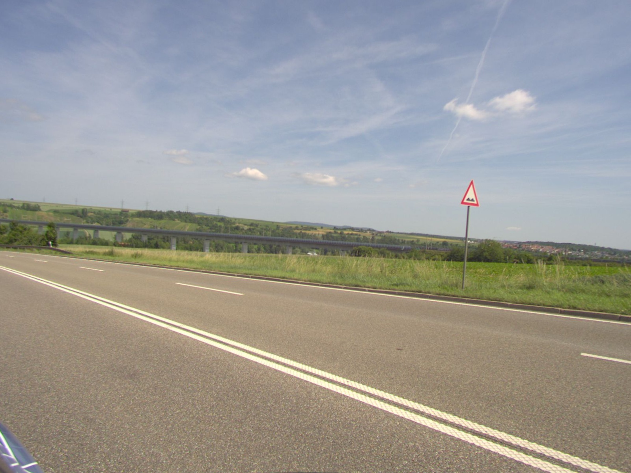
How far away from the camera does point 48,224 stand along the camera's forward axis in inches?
2062

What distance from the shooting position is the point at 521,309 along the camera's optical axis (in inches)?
350

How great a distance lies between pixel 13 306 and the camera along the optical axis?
8.91m

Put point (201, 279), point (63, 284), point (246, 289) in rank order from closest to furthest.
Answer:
point (246, 289), point (63, 284), point (201, 279)

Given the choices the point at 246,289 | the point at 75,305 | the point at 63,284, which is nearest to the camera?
the point at 75,305

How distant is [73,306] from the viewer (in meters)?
8.99

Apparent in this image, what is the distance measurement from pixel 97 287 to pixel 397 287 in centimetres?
959

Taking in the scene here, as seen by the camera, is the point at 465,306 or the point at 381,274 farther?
the point at 381,274

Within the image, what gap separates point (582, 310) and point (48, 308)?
37.6ft

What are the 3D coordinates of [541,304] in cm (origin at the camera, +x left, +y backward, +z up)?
(-503, -882, -148)

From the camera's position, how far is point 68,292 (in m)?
11.4

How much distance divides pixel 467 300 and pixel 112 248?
110 ft

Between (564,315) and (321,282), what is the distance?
7.39 meters

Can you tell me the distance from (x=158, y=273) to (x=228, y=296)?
9.65 m

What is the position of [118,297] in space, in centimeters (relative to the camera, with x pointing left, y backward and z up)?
(531, -1054, -159)

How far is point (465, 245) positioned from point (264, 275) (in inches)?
317

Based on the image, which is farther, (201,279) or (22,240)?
(22,240)

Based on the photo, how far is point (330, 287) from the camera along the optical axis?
13.0m

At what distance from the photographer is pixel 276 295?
11.1 meters

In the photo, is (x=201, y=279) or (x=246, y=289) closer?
(x=246, y=289)

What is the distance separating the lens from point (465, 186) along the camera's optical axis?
10814 mm

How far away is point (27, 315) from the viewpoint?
25.5 ft

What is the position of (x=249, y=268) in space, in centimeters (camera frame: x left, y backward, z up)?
(303, -1811, -144)
